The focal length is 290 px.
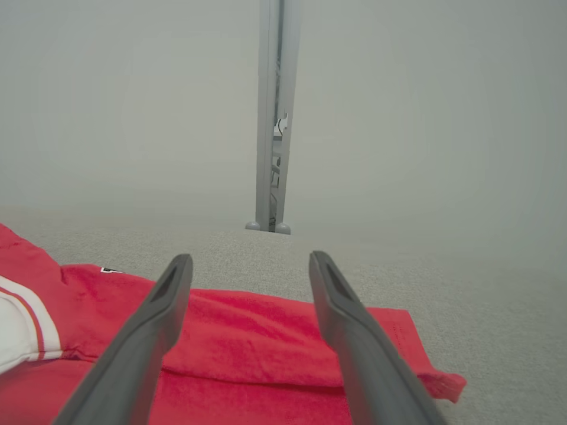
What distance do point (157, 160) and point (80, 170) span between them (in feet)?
0.73

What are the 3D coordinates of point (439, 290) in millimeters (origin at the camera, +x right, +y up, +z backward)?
(162, -83, -322)

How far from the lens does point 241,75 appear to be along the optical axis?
589mm

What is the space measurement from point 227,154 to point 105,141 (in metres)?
0.30

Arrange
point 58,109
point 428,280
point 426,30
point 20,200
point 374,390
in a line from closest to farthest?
point 374,390 → point 428,280 → point 426,30 → point 58,109 → point 20,200

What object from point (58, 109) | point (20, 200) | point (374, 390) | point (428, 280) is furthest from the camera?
point (20, 200)

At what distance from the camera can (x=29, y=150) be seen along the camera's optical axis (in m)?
0.68

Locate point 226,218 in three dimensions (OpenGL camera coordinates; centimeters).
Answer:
(-14.1, -1.3, -70.7)

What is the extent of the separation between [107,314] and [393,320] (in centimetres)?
23.1

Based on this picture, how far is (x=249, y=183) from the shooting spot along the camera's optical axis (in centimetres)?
67.0

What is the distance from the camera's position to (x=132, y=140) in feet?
2.14

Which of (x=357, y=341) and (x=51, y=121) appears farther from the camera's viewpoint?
(x=51, y=121)

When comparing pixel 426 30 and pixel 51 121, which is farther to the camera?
pixel 51 121

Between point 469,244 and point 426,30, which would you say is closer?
point 426,30

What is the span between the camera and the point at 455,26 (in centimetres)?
53.4

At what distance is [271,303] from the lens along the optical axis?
0.24 metres

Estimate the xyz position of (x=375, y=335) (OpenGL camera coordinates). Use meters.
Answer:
(0.022, -0.030, -0.072)

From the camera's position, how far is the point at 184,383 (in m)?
0.18

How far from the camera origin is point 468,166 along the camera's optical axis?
24.20 inches

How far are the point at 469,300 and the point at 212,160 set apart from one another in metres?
0.53

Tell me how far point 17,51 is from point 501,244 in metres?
1.14

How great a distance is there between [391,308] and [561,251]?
63.3cm

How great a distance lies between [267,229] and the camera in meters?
0.71
